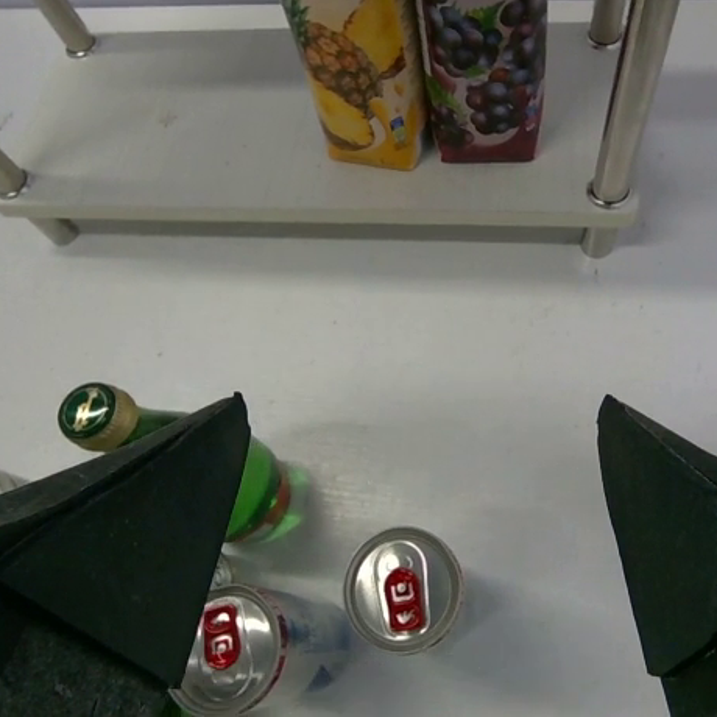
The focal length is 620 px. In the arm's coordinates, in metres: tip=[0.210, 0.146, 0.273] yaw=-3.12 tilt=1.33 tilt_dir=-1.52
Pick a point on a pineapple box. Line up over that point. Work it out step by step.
Pineapple box: at (351, 16)
Spot straight below the gripper: (481, 554)
Gap right in the image ≈ -0.057 m
Gap up in the image ≈ 0.261 m
Image right, in the arm's axes = (cos(yaw), sin(yaw)) = (cos(-3.12), sin(-3.12)) = (-1.000, -0.022)
Image up, in the arm's axes = (-sin(yaw), cos(yaw)) = (0.022, -1.000)
Move = gap right × image right + gap up × image up = -0.057 × (-1.000, -0.022) + 0.261 × (0.022, -1.000) = (0.063, -0.260) m
New position = tip + move = (0.210, 0.146) + (0.063, -0.260) = (0.273, -0.114) m
Distance to move = √(0.063² + (-0.260)²) = 0.268 m
Lined up to begin with (within 0.02 m)? 0.268 ≥ 0.02, so no
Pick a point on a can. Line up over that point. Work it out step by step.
Can: at (402, 591)
Spot straight below the gripper: (481, 554)
Gap right in the image ≈ -0.027 m
Gap up in the image ≈ -0.031 m
Image right, in the arm's axes = (cos(yaw), sin(yaw)) = (cos(-3.12), sin(-3.12)) = (-1.000, -0.022)
Image up, in the arm's axes = (-sin(yaw), cos(yaw)) = (0.022, -1.000)
Move = gap right × image right + gap up × image up = -0.027 × (-1.000, -0.022) + (-0.031) × (0.022, -1.000) = (0.026, 0.032) m
New position = tip + move = (0.210, 0.146) + (0.026, 0.032) = (0.236, 0.178) m
Distance to move = √(0.026² + 0.032²) = 0.041 m
Lined up to begin with (within 0.02 m)? 0.041 ≥ 0.02, so no
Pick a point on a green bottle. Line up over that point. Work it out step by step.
Green bottle: at (102, 416)
Spot straight below the gripper: (481, 554)
Gap right in the image ≈ -0.146 m
Gap up in the image ≈ 0.031 m
Image right, in the arm's axes = (cos(yaw), sin(yaw)) = (cos(-3.12), sin(-3.12)) = (-1.000, -0.022)
Image up, in the arm's axes = (-sin(yaw), cos(yaw)) = (0.022, -1.000)
Move = gap right × image right + gap up × image up = -0.146 × (-1.000, -0.022) + 0.031 × (0.022, -1.000) = (0.147, -0.028) m
New position = tip + move = (0.210, 0.146) + (0.147, -0.028) = (0.357, 0.118) m
Distance to move = √(0.147² + (-0.028)²) = 0.150 m
Lined up to begin with (within 0.02 m)? 0.150 ≥ 0.02, so no
